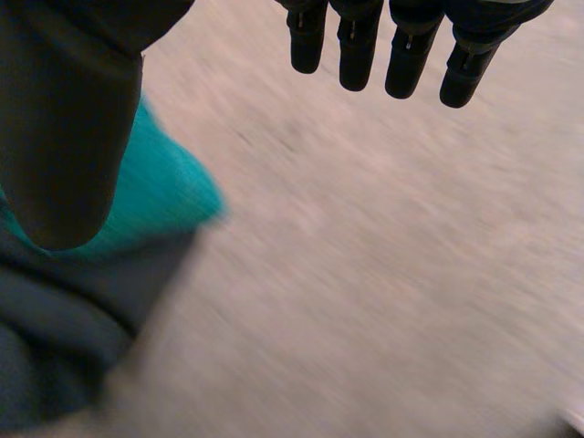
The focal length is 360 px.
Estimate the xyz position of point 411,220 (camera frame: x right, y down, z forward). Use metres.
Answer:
(0.235, 0.008, 0.693)

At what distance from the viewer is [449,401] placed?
2.661ft

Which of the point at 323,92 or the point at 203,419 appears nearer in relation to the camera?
the point at 323,92

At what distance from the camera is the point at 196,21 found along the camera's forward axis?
566mm

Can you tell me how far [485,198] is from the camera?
70.3 centimetres

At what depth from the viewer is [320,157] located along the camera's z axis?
0.642m

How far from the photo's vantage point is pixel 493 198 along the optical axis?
70.5cm

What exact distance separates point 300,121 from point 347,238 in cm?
23.3

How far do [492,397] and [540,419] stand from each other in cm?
15.5

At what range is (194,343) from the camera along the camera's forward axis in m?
0.698

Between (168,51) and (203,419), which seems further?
(203,419)

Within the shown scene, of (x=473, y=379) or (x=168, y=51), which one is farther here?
(x=473, y=379)

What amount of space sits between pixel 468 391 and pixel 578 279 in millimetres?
345

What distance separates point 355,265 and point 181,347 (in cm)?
37.4

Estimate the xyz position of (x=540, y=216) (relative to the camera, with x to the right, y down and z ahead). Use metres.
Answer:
(0.514, 0.001, 0.728)

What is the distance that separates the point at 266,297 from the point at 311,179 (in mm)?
242

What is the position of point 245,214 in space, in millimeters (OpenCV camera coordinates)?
(-77, -2, 649)

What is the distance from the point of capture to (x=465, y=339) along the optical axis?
77.6cm

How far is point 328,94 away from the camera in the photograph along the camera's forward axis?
24.35 inches

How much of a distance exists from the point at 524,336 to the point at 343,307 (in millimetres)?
431

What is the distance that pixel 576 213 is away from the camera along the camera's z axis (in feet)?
2.418
